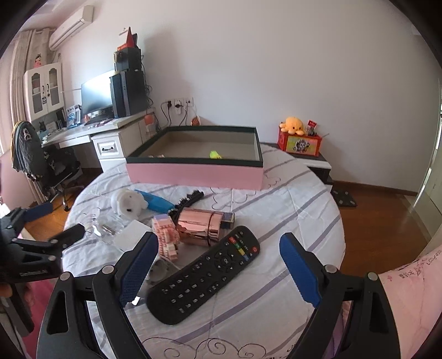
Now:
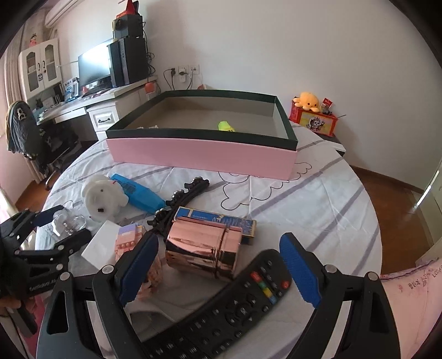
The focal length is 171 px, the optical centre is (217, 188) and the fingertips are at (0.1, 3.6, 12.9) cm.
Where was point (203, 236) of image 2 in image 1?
[199, 217]
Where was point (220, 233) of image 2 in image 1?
[209, 216]
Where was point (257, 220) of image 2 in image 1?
[235, 213]
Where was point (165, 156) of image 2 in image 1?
[171, 177]
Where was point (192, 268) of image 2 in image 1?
[194, 238]
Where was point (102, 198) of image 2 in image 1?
[130, 202]
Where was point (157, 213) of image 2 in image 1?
[169, 212]
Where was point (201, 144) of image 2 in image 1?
[197, 168]
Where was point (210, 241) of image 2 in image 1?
[203, 220]
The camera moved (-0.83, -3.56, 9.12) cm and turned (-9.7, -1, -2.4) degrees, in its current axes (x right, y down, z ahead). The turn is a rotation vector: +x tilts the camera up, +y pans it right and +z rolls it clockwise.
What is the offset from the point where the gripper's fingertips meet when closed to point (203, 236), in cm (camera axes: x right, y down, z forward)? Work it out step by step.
In image 1: (199, 217)
Lens distortion: small
With the camera's turn undone = (199, 217) rotated by (9.7, 1, 2.4) degrees = (202, 187)
Shift in y = 187 − 236 = -49 px
Pixels from centre = 187 − 188 = -1 px
Depth = (focal length × move down − pixels from centre × move ahead) / shift = (171 × (-3.56) − (-1) × 9.12) / (-49) = (-608.76 − (-9.12)) / (-49) = -599.64 / (-49) = 12.2 cm
Right of the camera = (x − centre x) × depth / focal length = (203 − 217) × 12.2 / 171 = -1.0 cm
Down from the camera = (y − centre y) × depth / focal length = (236 − 188) × 12.2 / 171 = 3.4 cm
From the fingertips = (right, down, depth) − fingertips = (-1.0, 3.4, 12.2) − (0.1, 3.6, 12.9) = (-1.1, -0.2, -0.7) cm
Between the fingers? yes
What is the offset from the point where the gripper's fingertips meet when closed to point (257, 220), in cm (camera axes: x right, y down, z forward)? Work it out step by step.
In image 1: (235, 213)
Lens distortion: small
With the camera's turn undone = (235, 213) rotated by (9.7, 1, 2.4) degrees = (237, 185)
Shift in y = 185 − 220 = -35 px
Pixels from centre = 185 − 188 = -3 px
Depth = (focal length × move down − pixels from centre × move ahead) / shift = (171 × (-3.56) − (-3) × 9.12) / (-35) = (-608.76 − (-27.36)) / (-35) = -581.4 / (-35) = 16.6 cm
Right of the camera = (x − centre x) × depth / focal length = (257 − 217) × 16.6 / 171 = 3.9 cm
Down from the camera = (y − centre y) × depth / focal length = (220 − 188) × 16.6 / 171 = 3.1 cm
From the fingertips = (right, down, depth) − fingertips = (3.9, 3.1, 16.6) − (0.1, 3.6, 12.9) = (3.8, -0.5, 3.7) cm
Between the fingers? no
